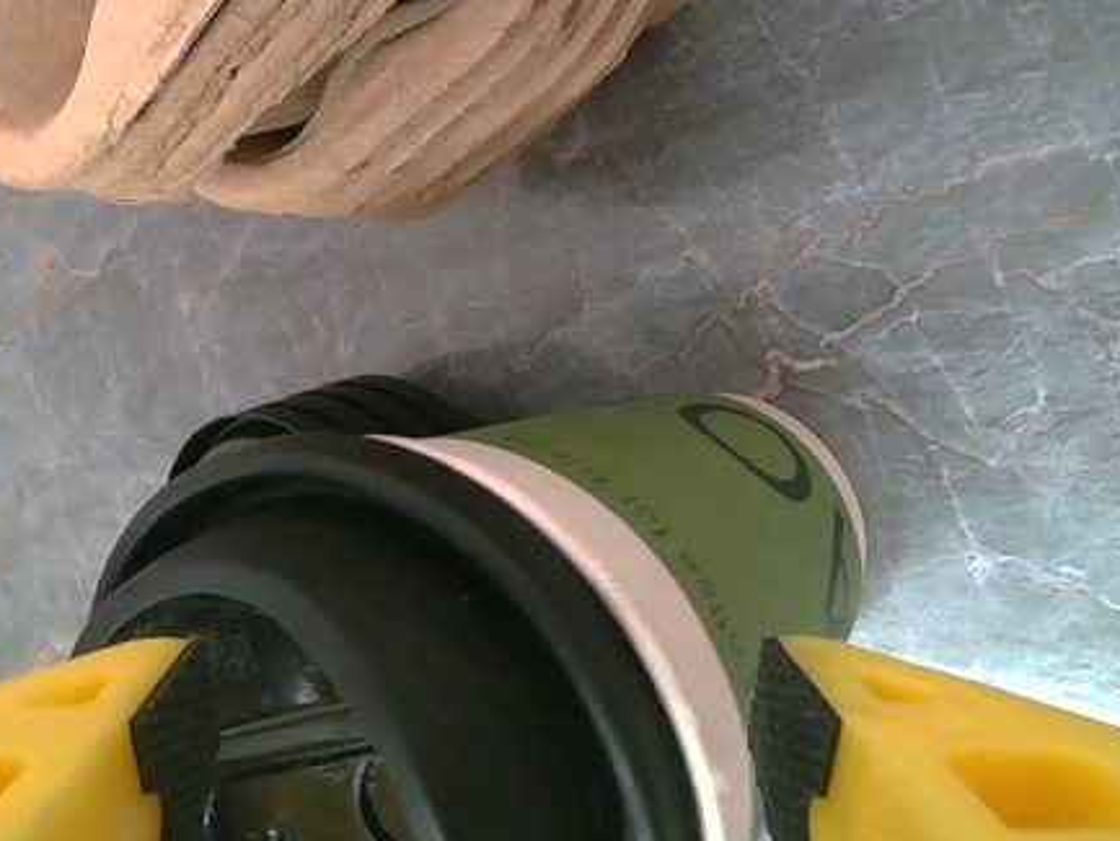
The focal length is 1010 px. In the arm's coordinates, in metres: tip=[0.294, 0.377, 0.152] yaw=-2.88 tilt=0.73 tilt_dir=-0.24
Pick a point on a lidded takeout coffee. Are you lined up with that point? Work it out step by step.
Lidded takeout coffee: at (676, 492)
Going straight down, the gripper lands at: (903, 415)
Error right in the picture ≈ -0.017 m
Error up in the picture ≈ -0.004 m
Picture right, in the arm's axes = (cos(yaw), sin(yaw)) = (cos(-2.88), sin(-2.88)) = (-0.966, -0.259)
Picture up, in the arm's axes = (-sin(yaw), cos(yaw)) = (0.259, -0.966)
Move = error right · picture right + error up · picture up = -0.017 · (-0.966, -0.259) + (-0.004) · (0.259, -0.966) = (0.015, 0.008) m
Goal = tip + move = (0.294, 0.377) + (0.015, 0.008) = (0.309, 0.385) m
Distance to move = √(0.015² + 0.008²) = 0.017 m
Lined up (within 0.02 m)? 0.017 < 0.02, so yes
